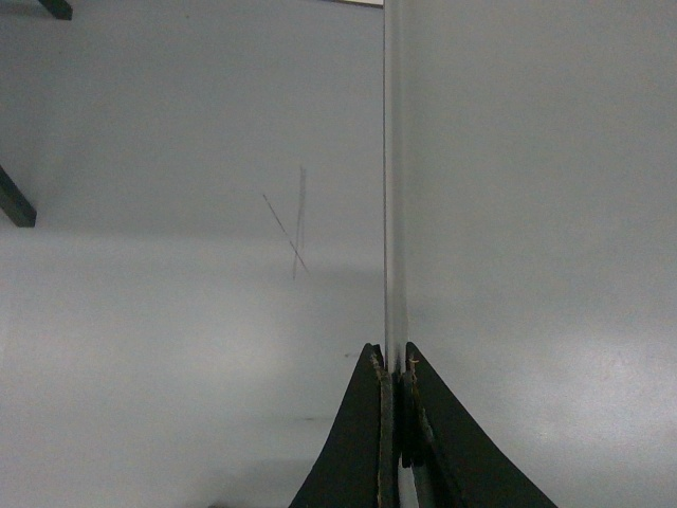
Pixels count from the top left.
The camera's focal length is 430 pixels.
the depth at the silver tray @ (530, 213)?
0.127 m

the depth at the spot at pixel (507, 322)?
0.112 m

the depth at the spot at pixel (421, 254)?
0.118 m

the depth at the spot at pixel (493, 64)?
0.137 m

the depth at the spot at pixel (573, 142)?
0.136 m

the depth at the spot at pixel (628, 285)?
0.122 m

